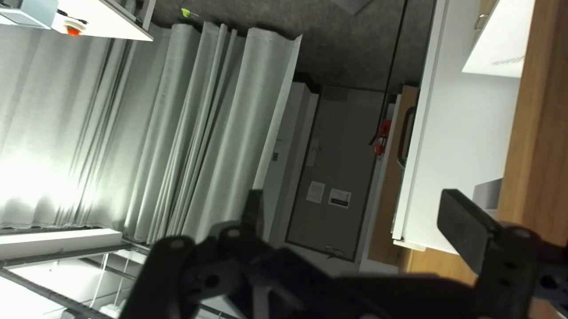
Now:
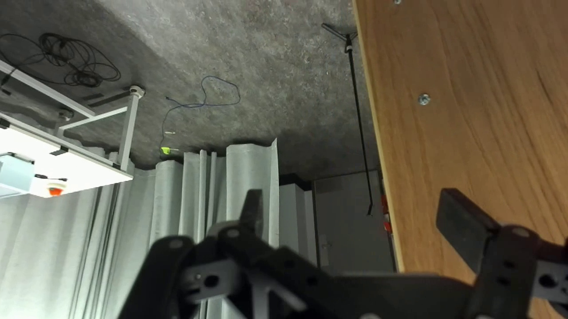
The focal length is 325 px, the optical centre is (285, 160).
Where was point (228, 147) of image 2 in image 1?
[250, 29]
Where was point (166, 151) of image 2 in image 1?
[185, 14]
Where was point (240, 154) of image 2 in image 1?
[261, 40]
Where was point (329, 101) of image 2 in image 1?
[369, 11]
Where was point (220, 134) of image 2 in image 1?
[246, 13]
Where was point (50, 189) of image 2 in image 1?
[68, 28]
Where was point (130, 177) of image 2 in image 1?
[151, 38]
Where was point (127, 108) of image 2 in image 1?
out of view
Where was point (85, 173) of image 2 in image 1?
[107, 21]
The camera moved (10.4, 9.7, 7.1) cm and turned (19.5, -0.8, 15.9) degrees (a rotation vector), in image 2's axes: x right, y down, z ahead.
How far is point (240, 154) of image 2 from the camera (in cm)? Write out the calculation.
Match in image 1: (261, 40)
Lens distortion: small
Corrected for the turn = (261, 40) rotated by (-19.5, 0.8, -15.9) degrees = (252, 164)
Shift in x = 252 - 240 = 12 px
Pixels from centre = 252 - 285 = -33 px
Depth = (focal length · move right - pixels from centre · move ahead) / shift = (325 · 10.4 - (-33) · 7.1) / 12 = (3380 - (-234.3)) / 12 = 3614.3 / 12 = 301.2 cm
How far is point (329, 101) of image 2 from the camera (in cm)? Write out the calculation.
Match in image 1: (369, 11)
Lens distortion: small
Corrected for the turn = (369, 11) rotated by (-19.5, 0.8, -15.9) degrees = (340, 114)
Shift in y = 114 - 101 = 13 px
Pixels from centre = 114 - 160 = -46 px
Depth = (focal length · move down - pixels from centre · move ahead) / shift = (325 · 9.7 - (-46) · 7.1) / 13 = (3152.5 - (-326.6)) / 13 = 3479.1 / 13 = 267.6 cm
